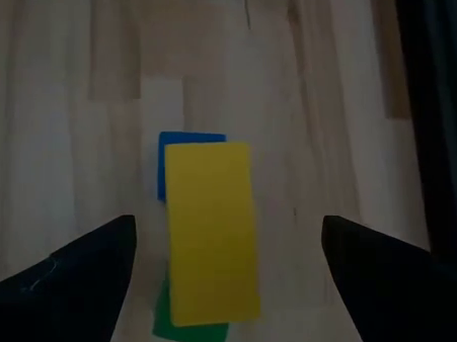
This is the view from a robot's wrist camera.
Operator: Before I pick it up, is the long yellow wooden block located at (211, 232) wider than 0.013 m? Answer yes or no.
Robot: Yes
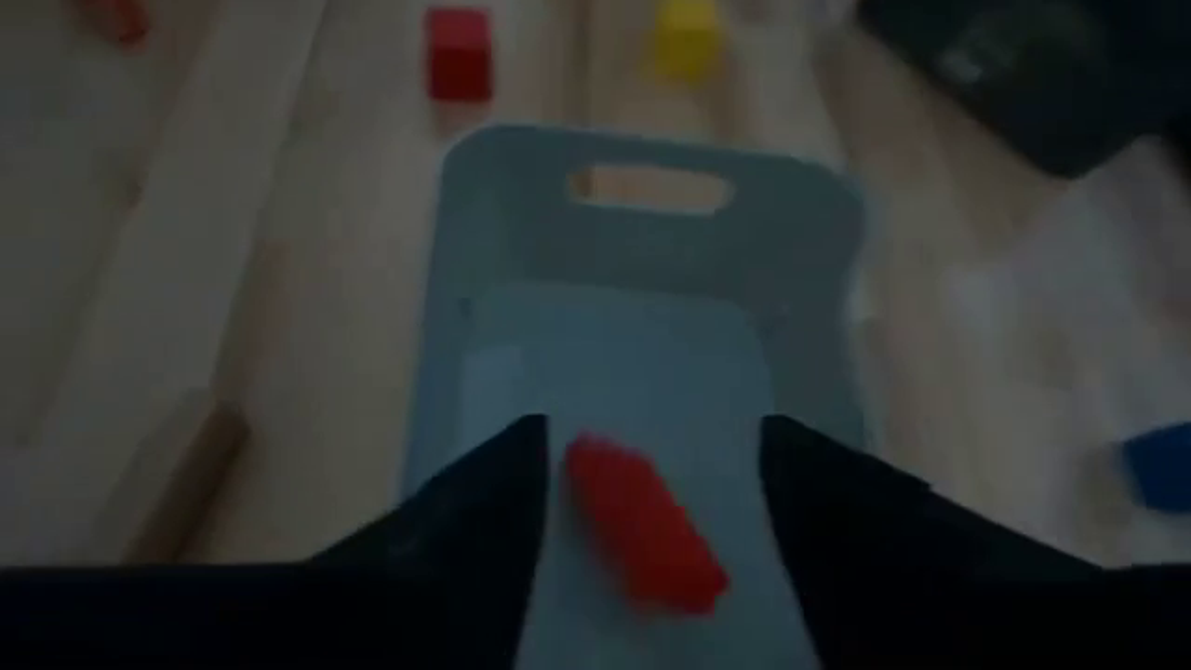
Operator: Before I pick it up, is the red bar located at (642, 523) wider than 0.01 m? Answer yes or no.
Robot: Yes
